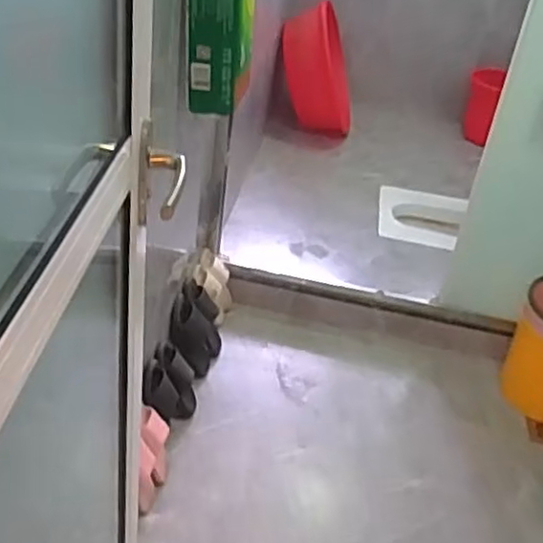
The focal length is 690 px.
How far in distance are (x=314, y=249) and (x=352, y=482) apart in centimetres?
95.7

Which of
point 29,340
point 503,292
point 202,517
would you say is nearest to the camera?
point 29,340

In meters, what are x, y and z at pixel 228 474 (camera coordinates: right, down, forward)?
(-0.113, 0.516, 1.801)

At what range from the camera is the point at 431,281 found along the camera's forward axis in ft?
8.37

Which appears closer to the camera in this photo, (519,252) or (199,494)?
(199,494)

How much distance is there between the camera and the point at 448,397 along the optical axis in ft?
7.04

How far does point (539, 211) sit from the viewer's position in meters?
2.07

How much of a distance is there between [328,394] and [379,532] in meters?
0.45

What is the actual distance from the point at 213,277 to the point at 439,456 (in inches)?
33.30

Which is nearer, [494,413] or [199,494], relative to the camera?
[199,494]

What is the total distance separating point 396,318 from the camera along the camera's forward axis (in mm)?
2296

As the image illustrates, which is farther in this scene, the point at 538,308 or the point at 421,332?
the point at 421,332

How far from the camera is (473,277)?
221.0cm

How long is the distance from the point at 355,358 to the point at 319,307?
0.21 m

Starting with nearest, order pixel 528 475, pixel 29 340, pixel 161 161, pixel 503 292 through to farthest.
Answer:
pixel 29 340 < pixel 161 161 < pixel 528 475 < pixel 503 292

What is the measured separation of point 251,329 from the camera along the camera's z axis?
2.35 meters

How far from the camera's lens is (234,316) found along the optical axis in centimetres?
234.4

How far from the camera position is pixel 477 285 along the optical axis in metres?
2.20

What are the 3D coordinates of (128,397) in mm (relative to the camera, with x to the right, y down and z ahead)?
(-220, 191, 1051)

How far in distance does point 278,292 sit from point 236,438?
0.64m

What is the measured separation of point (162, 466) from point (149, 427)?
0.12m

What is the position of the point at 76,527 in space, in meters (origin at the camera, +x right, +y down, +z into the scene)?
(-0.431, 0.559, 1.518)

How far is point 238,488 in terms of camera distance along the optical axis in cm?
177.1
